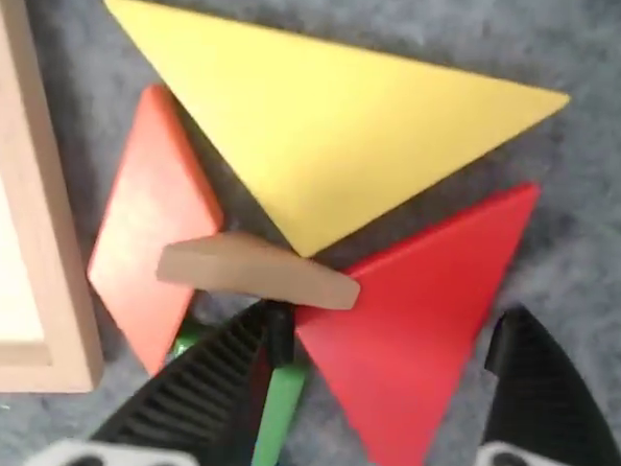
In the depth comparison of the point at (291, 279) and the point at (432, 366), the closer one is the point at (291, 279).
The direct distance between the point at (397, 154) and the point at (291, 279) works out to 4 centimeters.
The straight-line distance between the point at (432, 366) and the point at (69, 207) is 10 centimeters.
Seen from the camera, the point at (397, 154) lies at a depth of 11 centimeters.
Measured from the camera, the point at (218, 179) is 12 centimeters away.
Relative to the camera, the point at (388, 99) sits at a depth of 10 centimeters.
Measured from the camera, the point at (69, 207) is 12 centimeters away.
